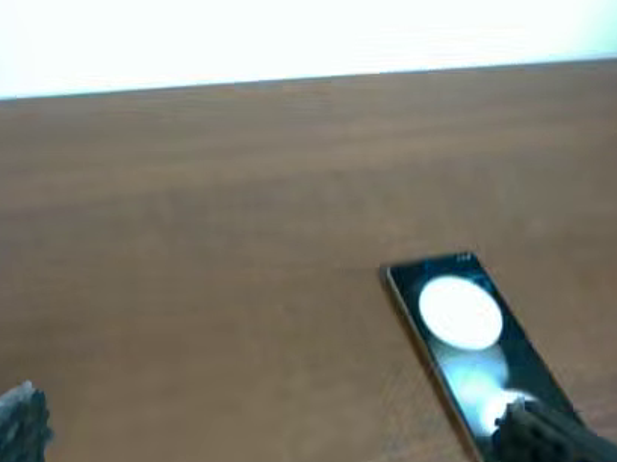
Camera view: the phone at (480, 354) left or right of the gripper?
Right.
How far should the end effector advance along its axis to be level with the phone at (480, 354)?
That'd be 17.9 cm.
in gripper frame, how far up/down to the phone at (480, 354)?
Shift 12.4 cm down.
